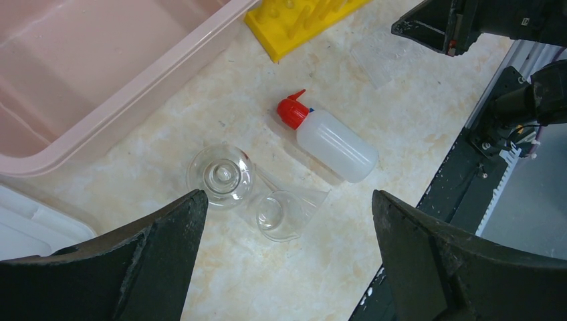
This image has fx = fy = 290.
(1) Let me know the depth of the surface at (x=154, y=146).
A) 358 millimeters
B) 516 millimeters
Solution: A) 358 millimeters
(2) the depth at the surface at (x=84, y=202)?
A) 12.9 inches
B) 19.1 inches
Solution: A) 12.9 inches
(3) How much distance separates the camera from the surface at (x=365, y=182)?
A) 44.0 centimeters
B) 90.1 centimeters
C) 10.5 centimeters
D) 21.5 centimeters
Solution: A) 44.0 centimeters
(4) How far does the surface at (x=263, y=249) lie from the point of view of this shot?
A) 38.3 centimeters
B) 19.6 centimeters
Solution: A) 38.3 centimeters
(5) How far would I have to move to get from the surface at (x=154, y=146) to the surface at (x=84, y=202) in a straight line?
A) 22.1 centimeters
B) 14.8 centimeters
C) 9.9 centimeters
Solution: C) 9.9 centimeters
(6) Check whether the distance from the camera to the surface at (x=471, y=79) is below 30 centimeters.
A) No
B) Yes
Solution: A) No
